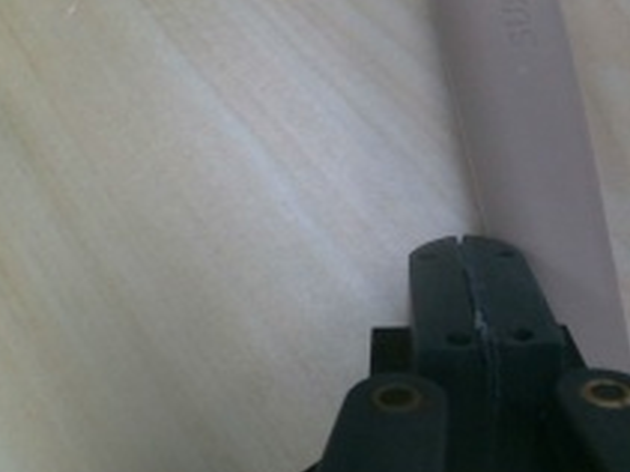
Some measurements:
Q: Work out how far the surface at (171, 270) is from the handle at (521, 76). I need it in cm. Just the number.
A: 7.0
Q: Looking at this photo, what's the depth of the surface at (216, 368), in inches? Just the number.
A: 4.6
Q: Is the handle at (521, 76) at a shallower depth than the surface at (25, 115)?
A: yep
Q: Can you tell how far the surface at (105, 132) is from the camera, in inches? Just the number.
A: 5.3
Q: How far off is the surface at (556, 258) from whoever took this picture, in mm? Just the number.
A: 88
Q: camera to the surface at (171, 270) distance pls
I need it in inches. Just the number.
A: 4.8
